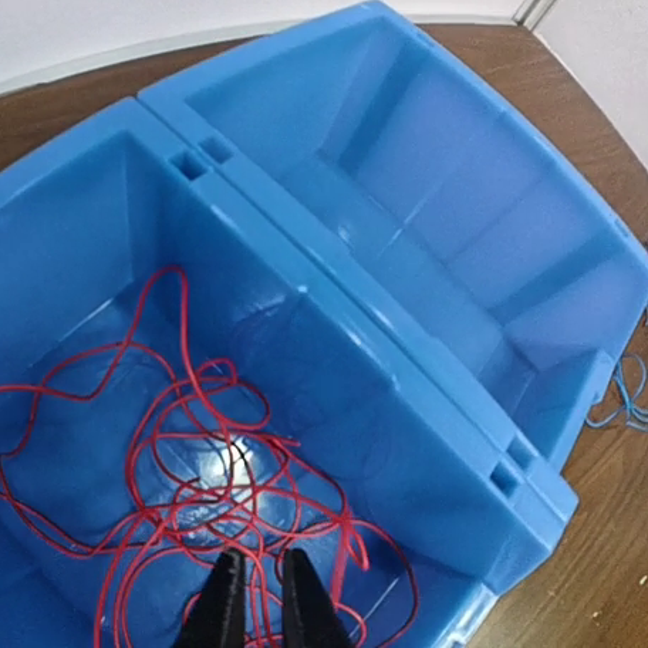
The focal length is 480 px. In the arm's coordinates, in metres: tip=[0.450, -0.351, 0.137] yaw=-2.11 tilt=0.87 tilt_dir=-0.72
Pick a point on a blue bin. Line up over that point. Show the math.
Blue bin: pixel (387, 161)
Going straight down, the gripper lands at: (209, 544)
Gap right in the picture ~ 0.092 m
Gap up in the picture ~ 0.205 m
Picture right, in the arm's axes = (cos(yaw), sin(yaw)) = (cos(-2.11), sin(-2.11)) = (-0.513, -0.858)
Picture up, in the arm's axes = (-sin(yaw), cos(yaw)) = (0.858, -0.513)
Move = gap right * picture right + gap up * picture up = 0.092 * (-0.513, -0.858) + 0.205 * (0.858, -0.513) = (0.129, -0.184) m
New position = tip + move = (0.450, -0.351) + (0.129, -0.184) = (0.579, -0.535) m
Length of the move = sqrt(0.129**2 + (-0.184)**2) = 0.225 m
Lined up before moving (within 0.02 m)? 0.225 >= 0.02, so no
